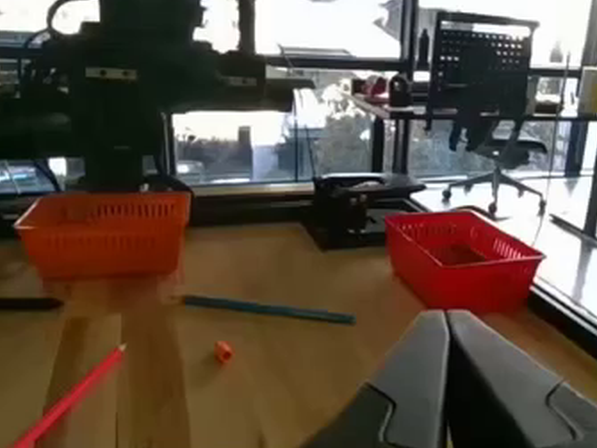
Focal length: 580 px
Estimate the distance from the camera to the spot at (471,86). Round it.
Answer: 2.4 m
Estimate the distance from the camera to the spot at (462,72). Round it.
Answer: 2.4 m
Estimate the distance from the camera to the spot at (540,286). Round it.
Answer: 0.5 m
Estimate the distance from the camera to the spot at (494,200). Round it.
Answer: 3.6 m
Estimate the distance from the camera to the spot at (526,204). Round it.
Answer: 3.6 m
